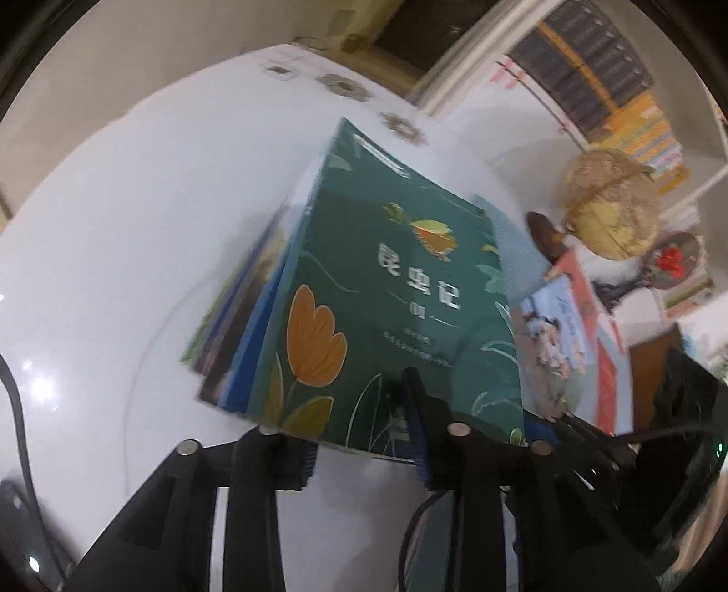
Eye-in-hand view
**Question:** I want the one farther from the camera, the green book seen at x=391, y=310 or the spot at pixel x=371, y=371.
**Answer:** The green book seen at x=391, y=310.

**Question:** Would the spot at pixel x=249, y=163 be more than 16 in from the camera in this shot? Write 1 for yes and 0 for no.
**Answer:** 0

**Question:** If you stretched a string from the spot at pixel x=249, y=163 straight to the green book seen at x=391, y=310, how long would it be?
**Answer:** 6.7 in.

**Question:** Where along the depth axis is the spot at pixel x=358, y=502, counting from the camera?
**Answer:** 5.4 in.

